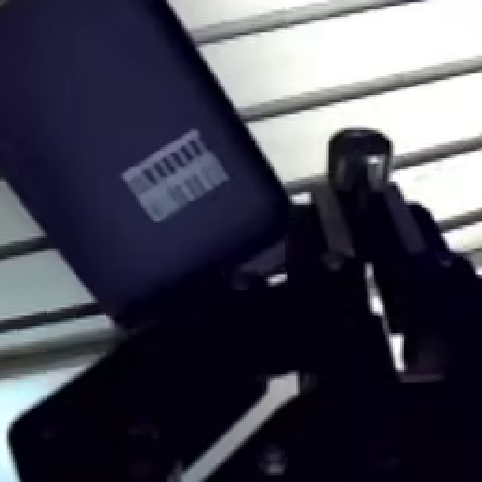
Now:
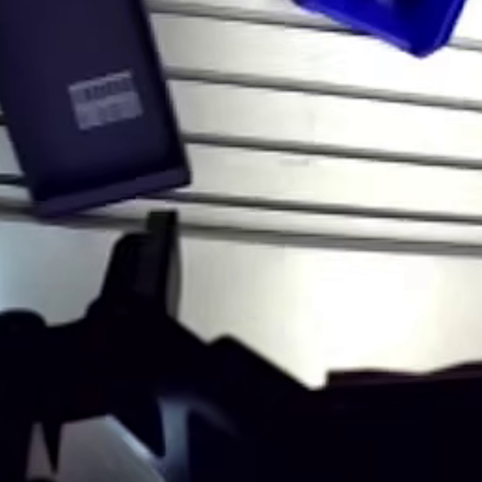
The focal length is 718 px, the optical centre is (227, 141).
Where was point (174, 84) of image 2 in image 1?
[255, 127]
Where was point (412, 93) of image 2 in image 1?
out of view
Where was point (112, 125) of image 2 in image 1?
[195, 204]
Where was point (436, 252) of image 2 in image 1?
out of view
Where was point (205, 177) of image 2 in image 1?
hidden
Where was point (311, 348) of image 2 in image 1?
out of view
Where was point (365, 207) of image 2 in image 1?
out of view
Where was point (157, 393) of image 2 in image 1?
on the gripper
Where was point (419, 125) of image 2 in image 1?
out of view
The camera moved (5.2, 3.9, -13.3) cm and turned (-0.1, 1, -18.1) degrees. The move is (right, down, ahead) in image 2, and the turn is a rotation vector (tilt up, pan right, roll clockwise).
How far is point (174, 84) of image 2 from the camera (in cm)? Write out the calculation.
Same point in image 1: (255, 127)
Lens distortion: small
Corrected for the turn = (255, 127) rotated by (0.1, -1, 18.1) degrees = (246, 133)
Shift in x = 246 - 174 = 72 px
Pixels from centre = 246 - 227 = 19 px
Depth = (focal length * move right - pixels from centre * move ahead) / shift = (718 * 5.2 - 19 * (-13.3)) / 72 = (3733.6 - (-252.7)) / 72 = 3986.3 / 72 = 55.4 cm
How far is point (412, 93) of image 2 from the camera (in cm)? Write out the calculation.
Same point in image 1: out of view, so can't triangulate
Estimated depth ~ 56.3 cm
